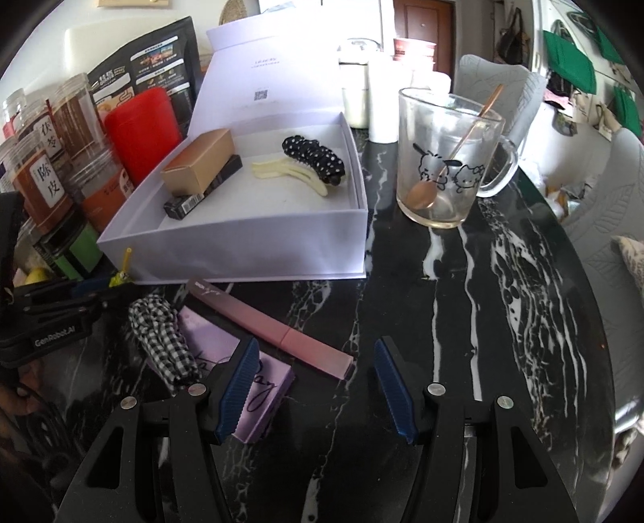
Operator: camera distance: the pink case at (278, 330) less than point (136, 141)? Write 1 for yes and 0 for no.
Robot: 1
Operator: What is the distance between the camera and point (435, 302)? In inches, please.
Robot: 6.2 inches from the camera.
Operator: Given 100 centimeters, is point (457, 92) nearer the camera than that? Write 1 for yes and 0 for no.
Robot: 1
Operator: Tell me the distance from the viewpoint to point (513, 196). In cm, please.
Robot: I'd say 23.1 centimeters.
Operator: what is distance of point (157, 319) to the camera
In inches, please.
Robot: Around 5.0 inches.
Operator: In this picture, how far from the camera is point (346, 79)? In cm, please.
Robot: Around 28.8 centimeters.
